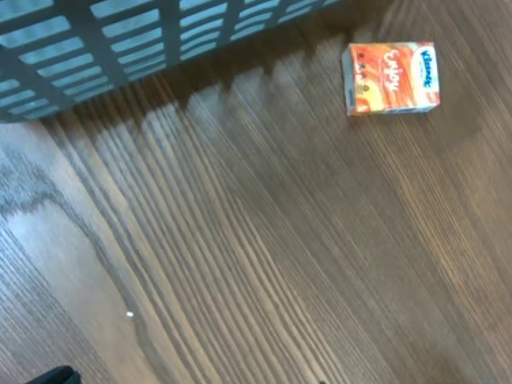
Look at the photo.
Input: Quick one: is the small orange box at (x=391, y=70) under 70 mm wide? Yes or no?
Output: Yes.
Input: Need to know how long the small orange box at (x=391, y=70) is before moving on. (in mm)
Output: Approximately 76 mm.
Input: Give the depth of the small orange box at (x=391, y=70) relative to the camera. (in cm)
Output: Approximately 34.6 cm.
